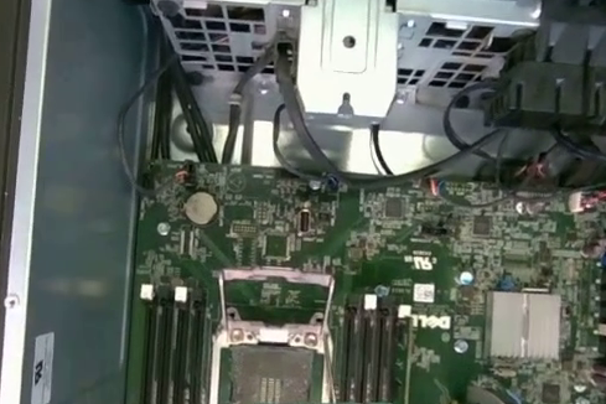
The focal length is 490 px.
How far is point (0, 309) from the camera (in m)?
0.161
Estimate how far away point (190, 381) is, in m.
0.309
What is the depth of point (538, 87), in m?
0.245
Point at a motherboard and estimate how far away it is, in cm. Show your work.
Pixel: (440, 303)
Edge pixels: (129, 337), (596, 356)
Size in the image = √((596 - 129)² + (356 - 337)²) = 467 px
Real size ≈ 30.2 cm
Distance from the camera = focal length × real size / size in the image = 490 × 30.2 / 467 = 31.7 cm
